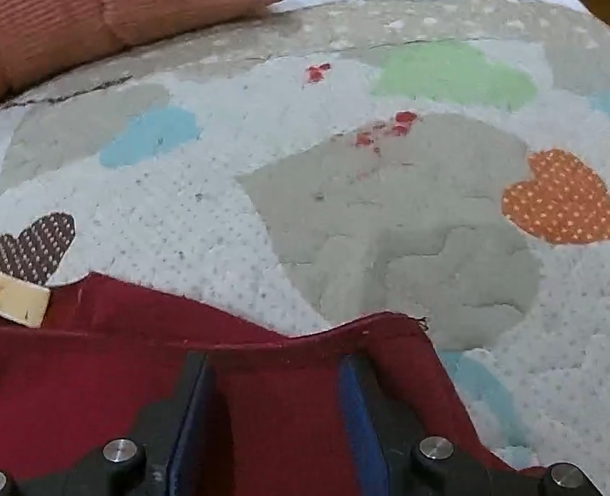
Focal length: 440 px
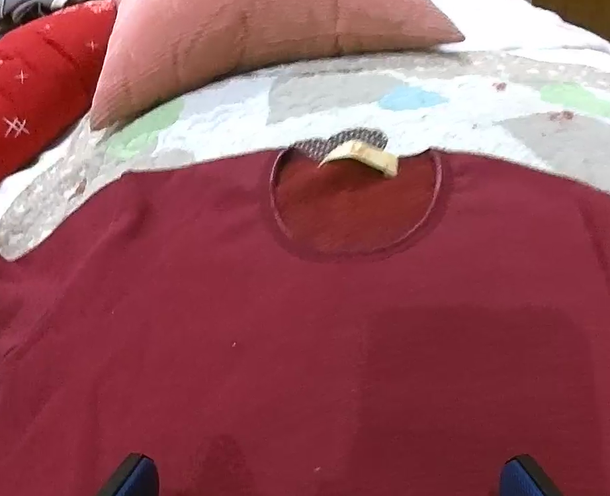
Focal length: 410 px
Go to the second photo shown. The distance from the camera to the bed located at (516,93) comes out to 34 cm.
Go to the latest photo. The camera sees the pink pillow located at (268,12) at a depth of 38 cm.
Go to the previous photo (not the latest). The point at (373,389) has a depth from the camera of 10 cm.
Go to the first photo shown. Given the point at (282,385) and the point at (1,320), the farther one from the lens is the point at (1,320).
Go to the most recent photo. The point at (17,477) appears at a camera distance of 13 cm.
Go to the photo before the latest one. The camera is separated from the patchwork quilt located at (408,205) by 17 cm.
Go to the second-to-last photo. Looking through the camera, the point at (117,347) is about 13 cm away.
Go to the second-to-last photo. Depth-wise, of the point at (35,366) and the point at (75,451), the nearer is the point at (75,451).
